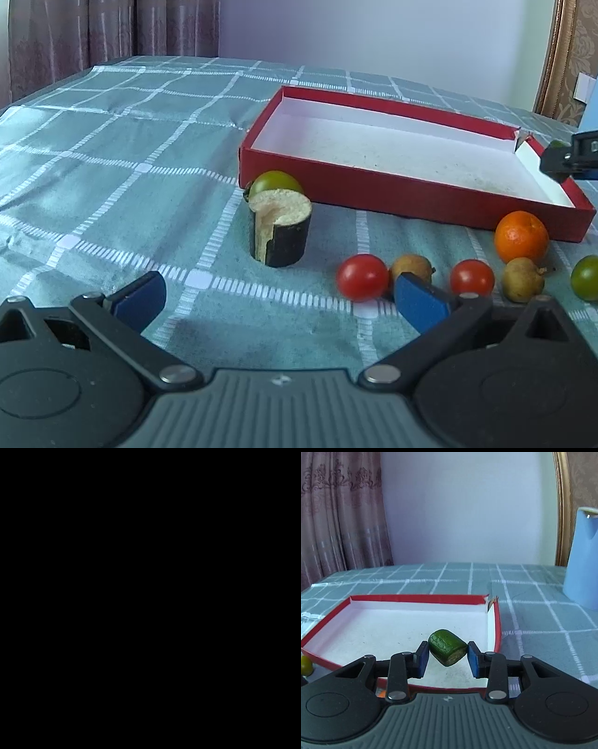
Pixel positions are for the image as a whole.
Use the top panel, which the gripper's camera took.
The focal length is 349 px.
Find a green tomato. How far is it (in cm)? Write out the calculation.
Position in the image: (275, 182)
Endpoints: (250, 185), (296, 180)
Size in the image = sqrt((296 - 250)**2 + (185 - 180)**2) = 46 px
Physical size ~ 3.0 cm
Depth = focal length * physical size / size in the image = 349 * 3.0 / 46 = 22.8 cm
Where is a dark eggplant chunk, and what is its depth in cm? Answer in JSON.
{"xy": [280, 228], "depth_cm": 18.1}
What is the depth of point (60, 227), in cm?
19.9
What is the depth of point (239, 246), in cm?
20.8
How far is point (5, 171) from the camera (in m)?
0.249
